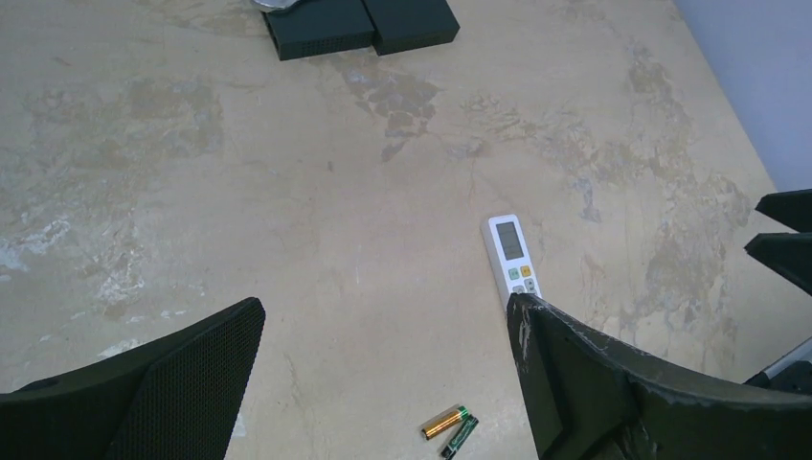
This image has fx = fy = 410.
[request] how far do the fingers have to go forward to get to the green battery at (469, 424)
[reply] approx. 3.4 cm
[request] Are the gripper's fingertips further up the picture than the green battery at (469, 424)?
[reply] yes
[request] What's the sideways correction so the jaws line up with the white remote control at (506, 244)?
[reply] right 10.1 cm
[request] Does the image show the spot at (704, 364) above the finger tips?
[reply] no
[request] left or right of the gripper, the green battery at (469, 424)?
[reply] right
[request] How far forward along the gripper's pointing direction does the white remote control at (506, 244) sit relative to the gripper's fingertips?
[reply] approx. 18.3 cm
